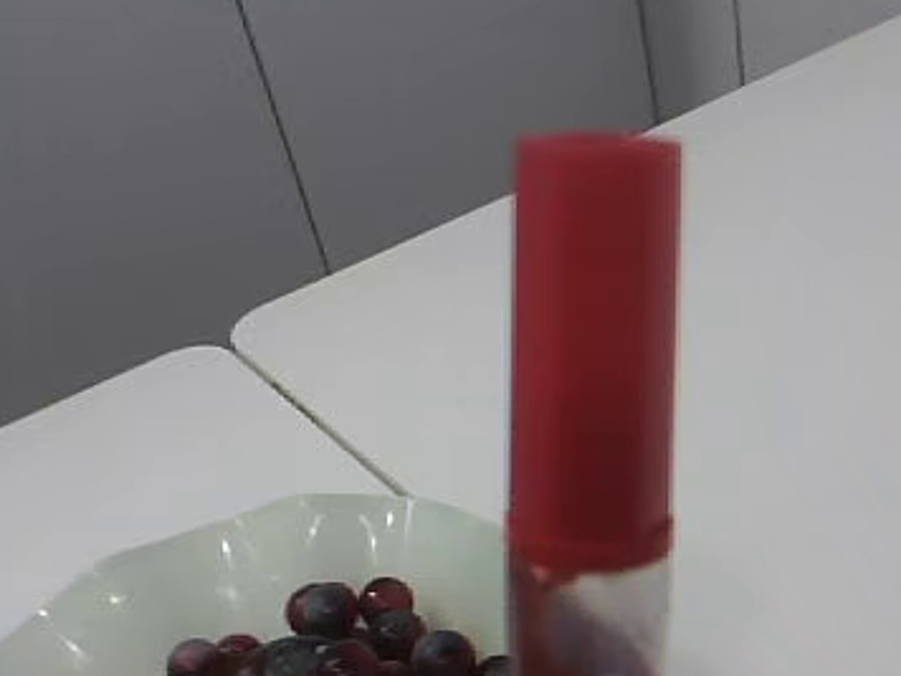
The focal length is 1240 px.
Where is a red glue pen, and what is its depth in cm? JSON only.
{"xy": [598, 193], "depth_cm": 8.5}
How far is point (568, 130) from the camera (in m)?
1.17
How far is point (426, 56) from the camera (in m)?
1.05
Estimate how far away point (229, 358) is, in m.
0.67
